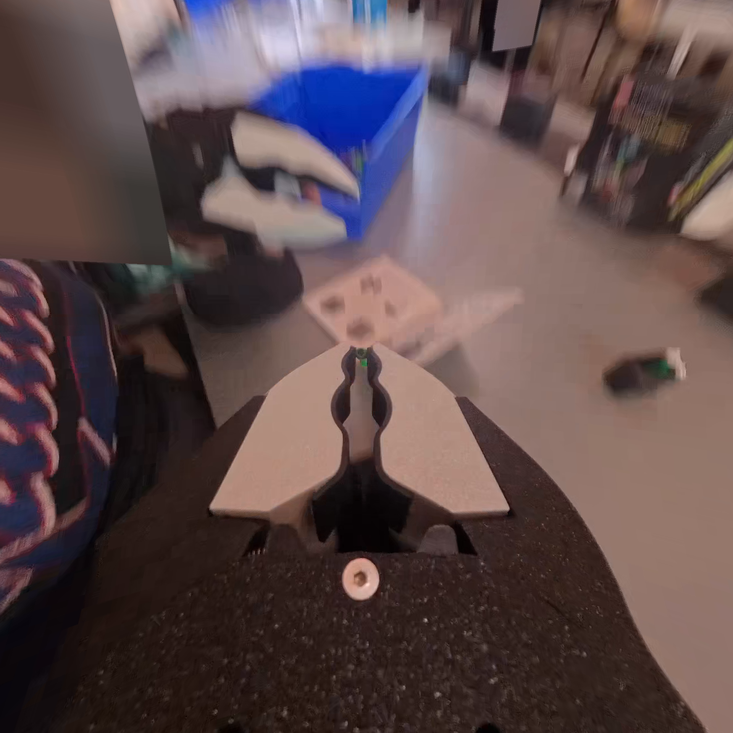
What's the range from the camera to the bin near <357, 119>?
~52.5 centimetres

Estimate how far from the lens pixel <173, 402> is.
~29.1 centimetres

What distance separates pixel <522, 343> from the camera?
~30.6 centimetres

